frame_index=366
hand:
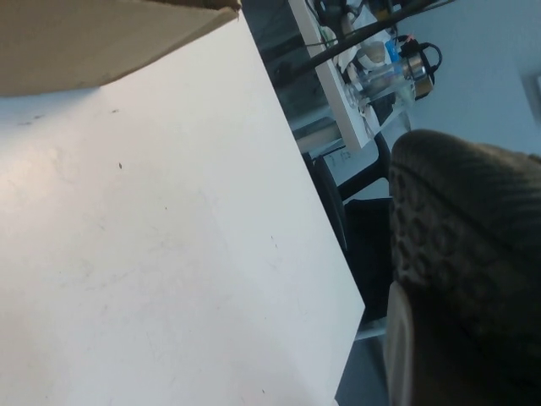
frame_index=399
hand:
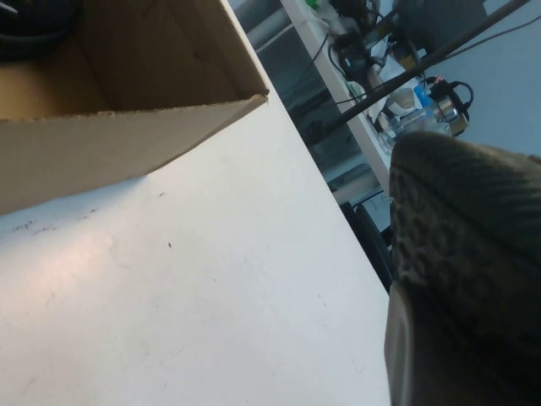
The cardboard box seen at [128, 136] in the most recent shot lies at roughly ten inches from the camera.
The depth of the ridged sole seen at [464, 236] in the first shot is three inches.
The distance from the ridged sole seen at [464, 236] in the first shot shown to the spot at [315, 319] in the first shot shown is twenty-one inches.
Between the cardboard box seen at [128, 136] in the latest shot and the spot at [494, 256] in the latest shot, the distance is eight inches.
